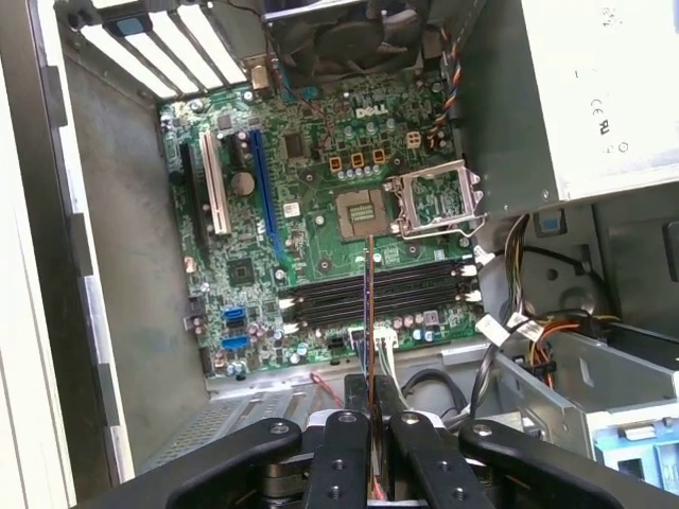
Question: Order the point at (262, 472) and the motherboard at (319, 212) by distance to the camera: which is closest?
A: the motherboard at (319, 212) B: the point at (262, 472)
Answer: B

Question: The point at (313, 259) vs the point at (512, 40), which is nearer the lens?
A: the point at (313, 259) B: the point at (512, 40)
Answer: B

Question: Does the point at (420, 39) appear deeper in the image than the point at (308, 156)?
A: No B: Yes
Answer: A

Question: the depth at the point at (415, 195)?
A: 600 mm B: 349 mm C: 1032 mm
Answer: B

